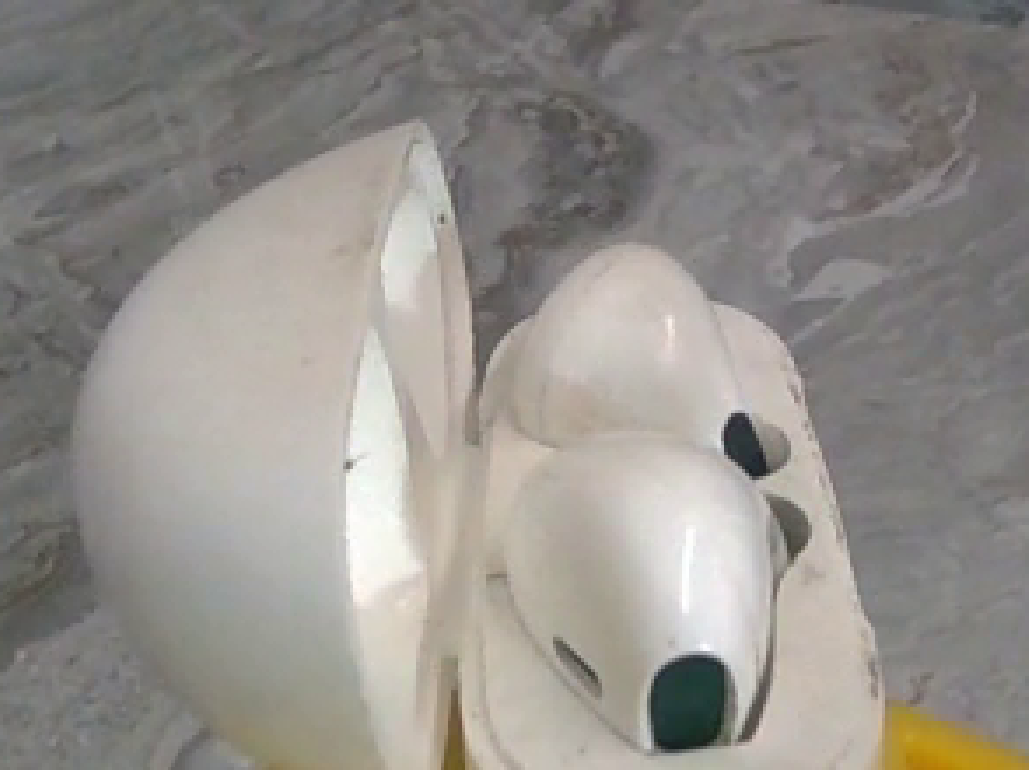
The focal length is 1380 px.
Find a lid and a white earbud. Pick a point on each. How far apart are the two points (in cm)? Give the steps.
Lid: pixel (271, 411), depth ≈ 5.8 cm
White earbud: pixel (638, 537), depth ≈ 6.3 cm
Offset across the image ≈ 1.7 cm
Depth offset = 6.3 − 5.8 = 0.5 cm
Total distance = √(offset across the image² + depth offset²) = √(1.7² + 0.5²) = 1.8 cm
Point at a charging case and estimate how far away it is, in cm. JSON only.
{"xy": [302, 474], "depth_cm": 5.6}
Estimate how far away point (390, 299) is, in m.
0.072
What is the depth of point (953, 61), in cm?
59.7
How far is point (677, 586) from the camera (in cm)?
6.1
